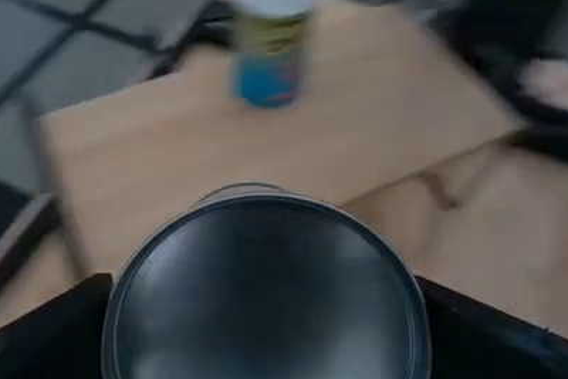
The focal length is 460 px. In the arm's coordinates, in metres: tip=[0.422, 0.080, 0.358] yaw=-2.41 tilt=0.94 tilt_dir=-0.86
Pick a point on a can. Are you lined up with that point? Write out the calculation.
Can: pixel (263, 334)
Going straight down, the gripper lands at: (267, 302)
Offset right in the image ~ -0.003 m
Offset up in the image ~ -0.012 m
Image right, in the arm's axes = (cos(yaw), sin(yaw)) = (cos(-2.41), sin(-2.41)) = (-0.744, -0.668)
Image up, in the arm's axes = (-sin(yaw), cos(yaw)) = (0.668, -0.744)
Move = offset right * image right + offset up * image up = -0.003 * (-0.744, -0.668) + (-0.012) * (0.668, -0.744) = (-0.006, 0.011) m
New position = tip + move = (0.422, 0.080) + (-0.006, 0.011) = (0.416, 0.091) m
Distance to move = sqrt((-0.006)**2 + 0.011**2) = 0.013 m
Lined up (within 0.02 m)? 0.013 < 0.02, so yes
